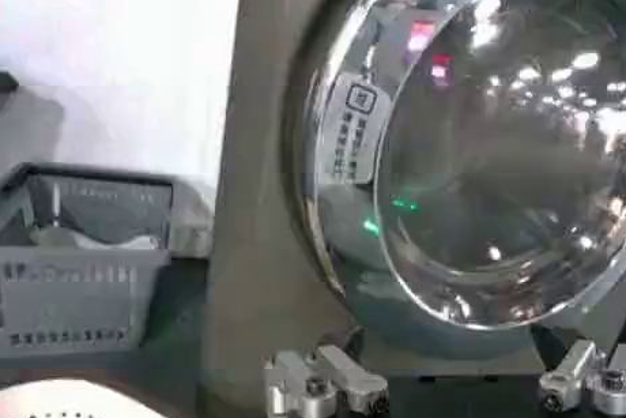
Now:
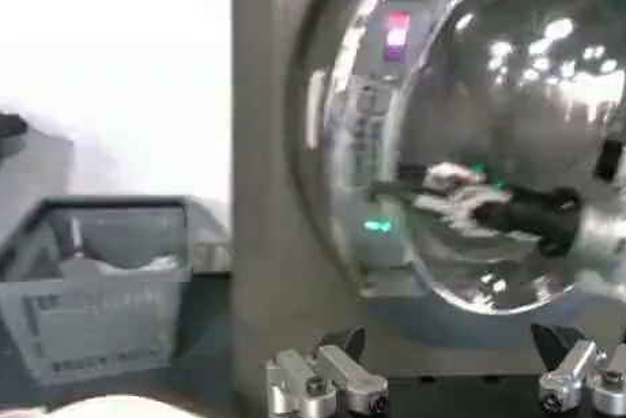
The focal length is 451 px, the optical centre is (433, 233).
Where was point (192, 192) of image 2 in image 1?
[182, 173]
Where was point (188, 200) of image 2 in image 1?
[177, 181]
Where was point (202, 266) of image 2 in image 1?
[183, 249]
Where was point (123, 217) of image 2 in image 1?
[107, 190]
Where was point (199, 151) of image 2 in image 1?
[194, 133]
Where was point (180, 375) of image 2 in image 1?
[146, 361]
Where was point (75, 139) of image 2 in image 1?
[66, 105]
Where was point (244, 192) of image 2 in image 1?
[232, 182]
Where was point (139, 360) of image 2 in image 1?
[104, 340]
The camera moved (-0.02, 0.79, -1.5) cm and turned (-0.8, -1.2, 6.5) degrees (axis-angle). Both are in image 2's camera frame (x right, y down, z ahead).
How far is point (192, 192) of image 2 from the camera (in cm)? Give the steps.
In image 1: (182, 173)
Lens distortion: small
With the camera's turn undone = (182, 173) rotated by (0.8, 1.2, -6.5) degrees = (188, 195)
Parallax in x = 188 - 192 = -4 px, too small to triangulate
Depth by eye ≈ 108.2 cm
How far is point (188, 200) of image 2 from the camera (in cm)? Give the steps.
In image 1: (177, 181)
Lens distortion: small
With the camera's turn undone = (177, 181) rotated by (0.8, 1.2, -6.5) degrees = (184, 204)
Parallax in x = 184 - 188 = -4 px, too small to triangulate
Depth by eye ≈ 104.3 cm
